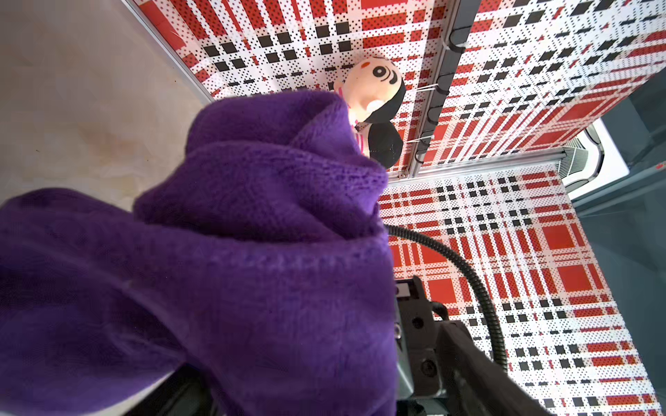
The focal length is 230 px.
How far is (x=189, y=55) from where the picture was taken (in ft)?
1.32

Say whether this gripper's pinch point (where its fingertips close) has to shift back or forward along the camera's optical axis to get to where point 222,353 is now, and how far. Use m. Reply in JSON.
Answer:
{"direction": "back", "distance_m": 0.037}

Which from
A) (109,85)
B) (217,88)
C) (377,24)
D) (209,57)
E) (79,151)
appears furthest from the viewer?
(217,88)

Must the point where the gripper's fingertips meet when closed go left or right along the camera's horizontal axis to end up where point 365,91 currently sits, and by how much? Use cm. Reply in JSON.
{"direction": "right", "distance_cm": 5.3}

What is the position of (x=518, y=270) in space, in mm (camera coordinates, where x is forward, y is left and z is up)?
(714, -568, -188)

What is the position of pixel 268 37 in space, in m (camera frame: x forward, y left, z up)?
(0.394, 0.111, 0.266)

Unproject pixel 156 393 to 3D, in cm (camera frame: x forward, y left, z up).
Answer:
(6.1, 4.7, -4.6)

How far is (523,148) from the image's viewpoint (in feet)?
2.47

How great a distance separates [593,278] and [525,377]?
0.33 m

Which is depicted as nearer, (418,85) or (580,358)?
(418,85)

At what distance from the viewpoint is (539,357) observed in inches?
25.15

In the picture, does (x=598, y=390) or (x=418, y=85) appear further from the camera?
(x=598, y=390)

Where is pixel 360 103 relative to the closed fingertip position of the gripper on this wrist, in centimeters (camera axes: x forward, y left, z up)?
(30.6, -4.7, 21.5)

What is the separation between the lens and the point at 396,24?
0.38 meters

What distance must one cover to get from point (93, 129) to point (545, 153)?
108.5 cm

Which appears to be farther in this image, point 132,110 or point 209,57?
point 209,57

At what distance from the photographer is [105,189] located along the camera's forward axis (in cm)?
25.0

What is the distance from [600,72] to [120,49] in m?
0.86

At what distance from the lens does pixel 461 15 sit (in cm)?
33.9

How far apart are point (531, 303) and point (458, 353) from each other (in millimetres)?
837

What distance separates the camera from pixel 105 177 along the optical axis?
0.827 feet

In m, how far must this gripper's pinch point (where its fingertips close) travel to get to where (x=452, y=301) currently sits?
0.76

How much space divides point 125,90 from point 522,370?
3.353 ft

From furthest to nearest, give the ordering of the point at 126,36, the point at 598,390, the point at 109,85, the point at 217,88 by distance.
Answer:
the point at 598,390
the point at 217,88
the point at 126,36
the point at 109,85

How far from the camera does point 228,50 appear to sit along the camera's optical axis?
408mm

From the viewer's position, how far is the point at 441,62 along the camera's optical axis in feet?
1.35

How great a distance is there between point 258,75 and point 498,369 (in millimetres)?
520
